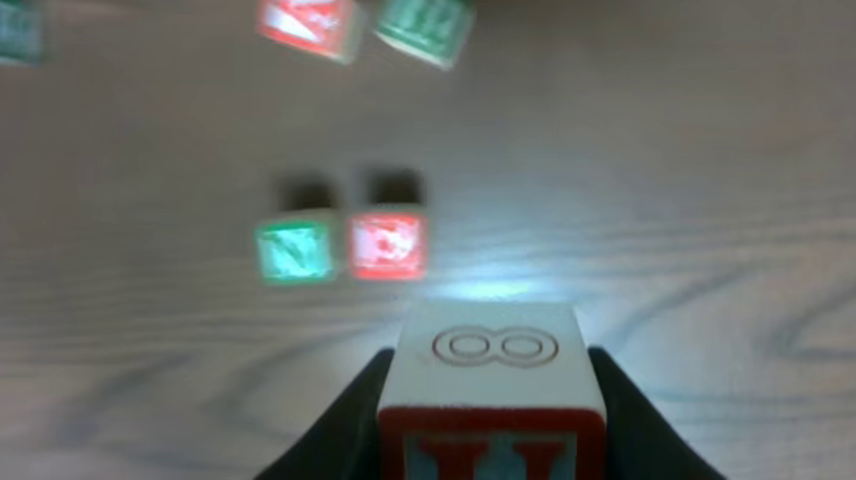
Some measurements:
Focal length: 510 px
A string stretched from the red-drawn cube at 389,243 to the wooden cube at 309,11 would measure 11 centimeters.
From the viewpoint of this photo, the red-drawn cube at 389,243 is 23 centimeters away.
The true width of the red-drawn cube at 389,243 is 3 centimeters.
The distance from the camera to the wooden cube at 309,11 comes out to 22 centimeters.
